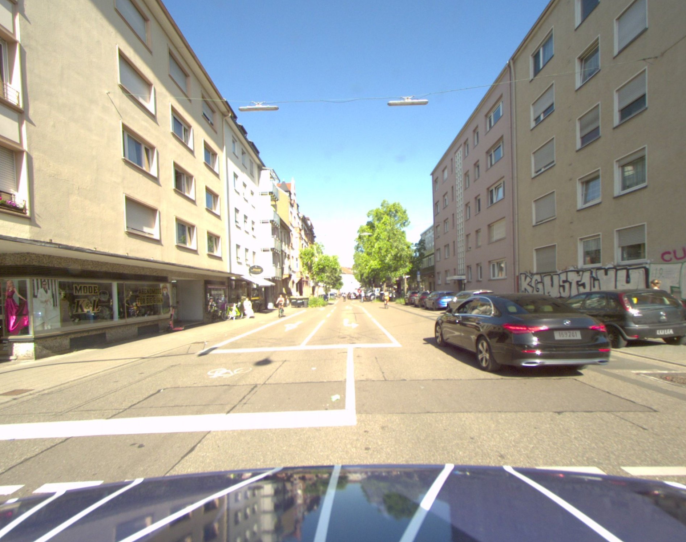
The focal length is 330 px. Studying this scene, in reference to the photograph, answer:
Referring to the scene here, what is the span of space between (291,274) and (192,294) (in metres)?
24.4

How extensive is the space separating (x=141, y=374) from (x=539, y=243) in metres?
19.8

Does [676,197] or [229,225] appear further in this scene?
[229,225]

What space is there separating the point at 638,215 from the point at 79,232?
19301 millimetres

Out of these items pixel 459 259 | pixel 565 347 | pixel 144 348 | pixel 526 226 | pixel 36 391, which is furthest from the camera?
pixel 459 259

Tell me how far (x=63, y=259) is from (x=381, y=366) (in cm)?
934

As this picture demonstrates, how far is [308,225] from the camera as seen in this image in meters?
69.6

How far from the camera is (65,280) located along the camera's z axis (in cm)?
974

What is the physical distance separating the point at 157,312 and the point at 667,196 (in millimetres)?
20526

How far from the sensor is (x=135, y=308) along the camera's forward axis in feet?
47.8

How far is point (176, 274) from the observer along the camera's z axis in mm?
16102

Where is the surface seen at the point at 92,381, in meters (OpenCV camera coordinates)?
(-5.52, 2.44, 7.00)

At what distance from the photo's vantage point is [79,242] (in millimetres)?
10380

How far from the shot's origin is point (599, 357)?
446 cm

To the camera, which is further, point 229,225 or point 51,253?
point 229,225

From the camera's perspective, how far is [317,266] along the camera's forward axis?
4081cm

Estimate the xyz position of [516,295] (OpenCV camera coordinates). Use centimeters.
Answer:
(1108, 164, 2127)

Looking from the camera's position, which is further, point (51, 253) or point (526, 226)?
point (526, 226)

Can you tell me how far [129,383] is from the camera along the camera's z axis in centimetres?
662

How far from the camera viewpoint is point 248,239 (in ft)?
93.2

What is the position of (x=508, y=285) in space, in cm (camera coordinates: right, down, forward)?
(1106, 104, 2240)

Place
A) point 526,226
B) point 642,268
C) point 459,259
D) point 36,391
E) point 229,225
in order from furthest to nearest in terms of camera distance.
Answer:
point 459,259
point 229,225
point 526,226
point 642,268
point 36,391

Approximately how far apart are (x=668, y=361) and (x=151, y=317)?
662 inches
